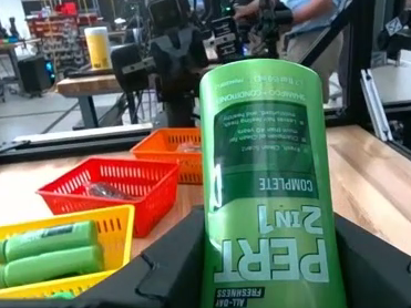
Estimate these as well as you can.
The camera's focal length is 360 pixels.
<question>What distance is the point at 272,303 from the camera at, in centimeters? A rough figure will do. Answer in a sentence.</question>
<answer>It's roughly 7 cm from the lens.</answer>
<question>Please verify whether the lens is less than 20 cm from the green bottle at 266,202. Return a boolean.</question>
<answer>True</answer>
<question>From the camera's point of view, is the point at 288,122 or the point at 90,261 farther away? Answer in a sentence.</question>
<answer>It's the point at 90,261.</answer>
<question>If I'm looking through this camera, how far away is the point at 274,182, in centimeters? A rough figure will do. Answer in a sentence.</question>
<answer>The depth is 9 cm.</answer>
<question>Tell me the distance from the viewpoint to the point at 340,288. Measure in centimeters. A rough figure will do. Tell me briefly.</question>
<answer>Around 8 cm.</answer>
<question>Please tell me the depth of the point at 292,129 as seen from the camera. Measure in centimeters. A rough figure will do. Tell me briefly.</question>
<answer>Depth: 9 cm.</answer>
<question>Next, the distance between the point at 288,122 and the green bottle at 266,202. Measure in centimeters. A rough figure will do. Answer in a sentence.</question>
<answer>The distance is about 2 cm.</answer>
